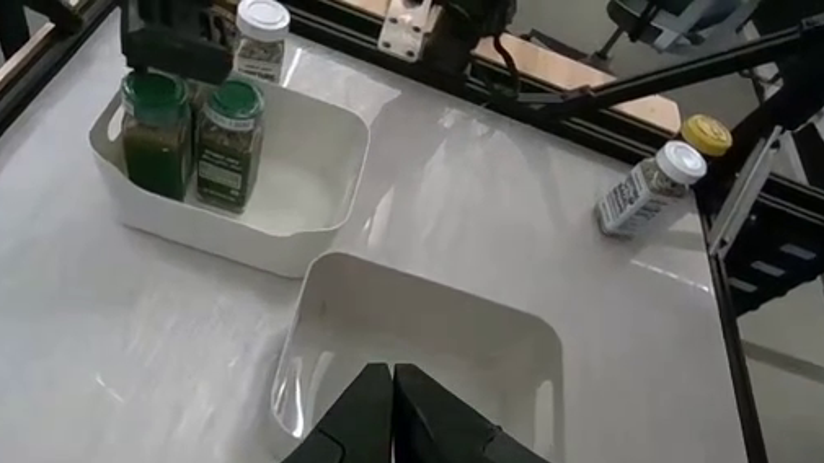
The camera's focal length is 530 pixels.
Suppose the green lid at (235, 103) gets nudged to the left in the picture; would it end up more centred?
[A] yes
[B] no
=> [B]
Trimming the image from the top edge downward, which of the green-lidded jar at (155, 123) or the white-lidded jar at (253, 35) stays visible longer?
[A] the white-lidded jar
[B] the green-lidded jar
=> [B]
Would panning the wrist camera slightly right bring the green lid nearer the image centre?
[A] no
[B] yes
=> [A]
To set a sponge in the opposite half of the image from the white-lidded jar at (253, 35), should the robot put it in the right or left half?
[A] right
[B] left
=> [A]
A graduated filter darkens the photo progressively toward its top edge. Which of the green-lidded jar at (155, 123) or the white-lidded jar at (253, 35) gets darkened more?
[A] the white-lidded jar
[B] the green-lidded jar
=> [A]
